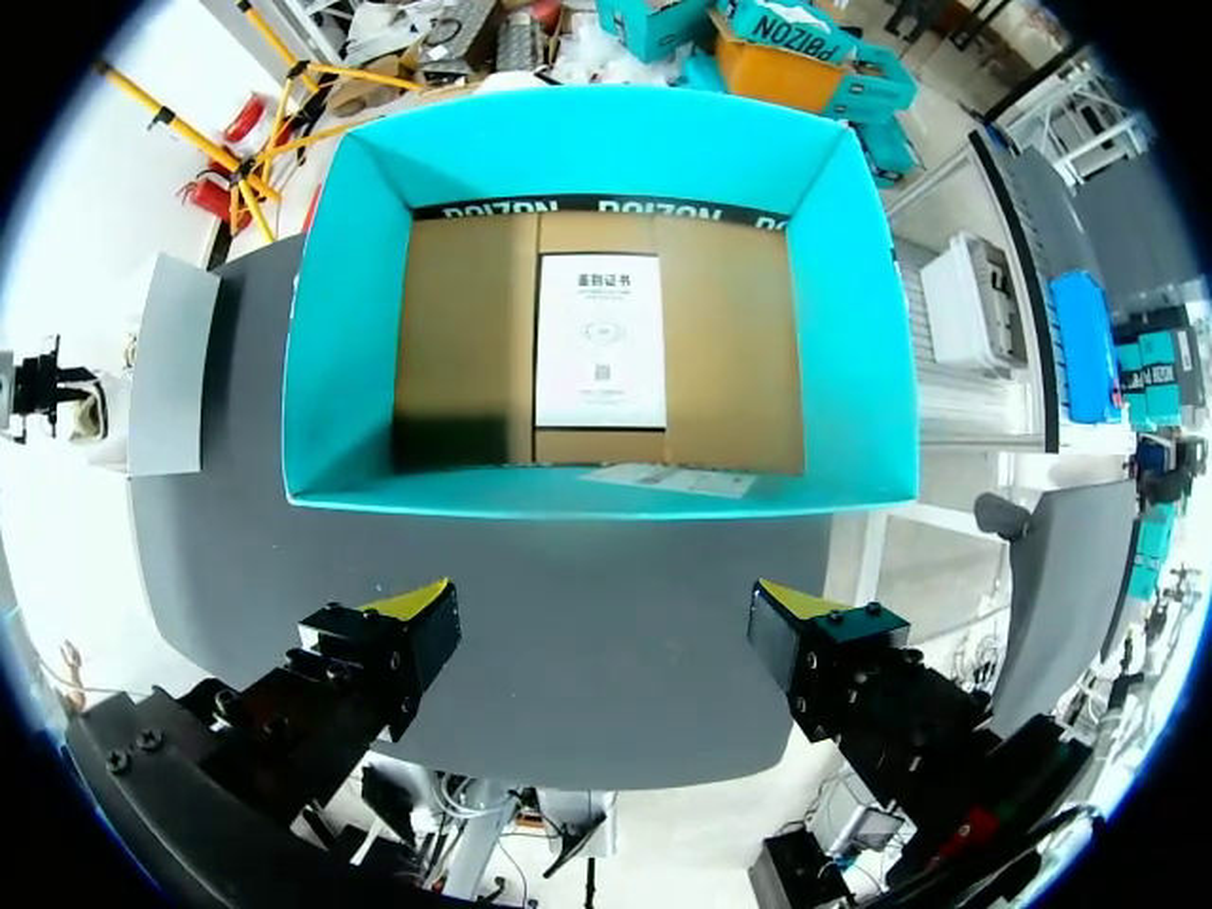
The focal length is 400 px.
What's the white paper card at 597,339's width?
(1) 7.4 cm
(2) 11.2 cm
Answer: 2
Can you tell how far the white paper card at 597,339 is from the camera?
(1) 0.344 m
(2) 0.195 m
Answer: 1
